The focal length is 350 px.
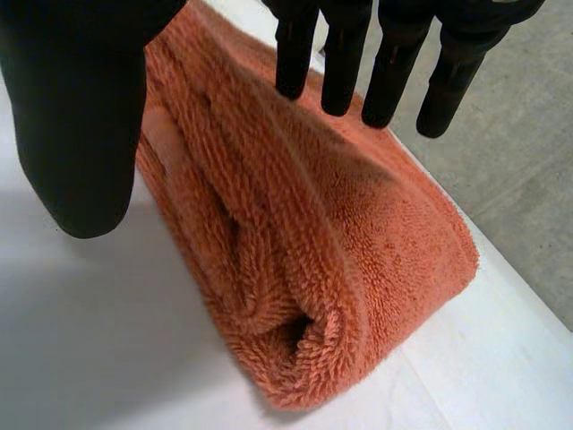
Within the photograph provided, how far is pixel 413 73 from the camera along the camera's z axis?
76.0cm

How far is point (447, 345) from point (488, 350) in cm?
5.9

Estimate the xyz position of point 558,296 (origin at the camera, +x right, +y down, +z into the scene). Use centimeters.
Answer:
(44.5, 13.6, 56.5)

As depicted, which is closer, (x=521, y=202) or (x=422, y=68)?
(x=521, y=202)

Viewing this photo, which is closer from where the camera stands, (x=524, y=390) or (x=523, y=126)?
(x=524, y=390)

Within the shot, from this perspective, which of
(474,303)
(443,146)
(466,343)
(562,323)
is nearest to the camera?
(466,343)

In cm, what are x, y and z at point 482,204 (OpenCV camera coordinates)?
(36.9, -1.4, 65.1)

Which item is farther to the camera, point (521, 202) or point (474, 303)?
point (521, 202)

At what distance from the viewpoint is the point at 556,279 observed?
0.569 metres

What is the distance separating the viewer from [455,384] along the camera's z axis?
0.194 meters

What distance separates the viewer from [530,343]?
33.5 cm

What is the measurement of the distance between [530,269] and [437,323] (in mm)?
483

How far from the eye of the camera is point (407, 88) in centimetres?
76.5

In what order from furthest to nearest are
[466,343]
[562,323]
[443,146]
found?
[443,146], [562,323], [466,343]

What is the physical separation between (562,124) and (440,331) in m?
0.556

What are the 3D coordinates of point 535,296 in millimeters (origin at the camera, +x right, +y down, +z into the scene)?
(406, 135, 561)

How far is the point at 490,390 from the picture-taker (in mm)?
215

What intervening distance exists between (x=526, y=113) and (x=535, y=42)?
12.6cm

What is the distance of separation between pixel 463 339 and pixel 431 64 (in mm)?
664

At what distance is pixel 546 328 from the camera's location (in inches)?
17.18

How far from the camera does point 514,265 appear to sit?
1.992 feet

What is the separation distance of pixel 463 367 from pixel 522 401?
6.2 cm

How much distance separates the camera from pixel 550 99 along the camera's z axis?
0.596 metres
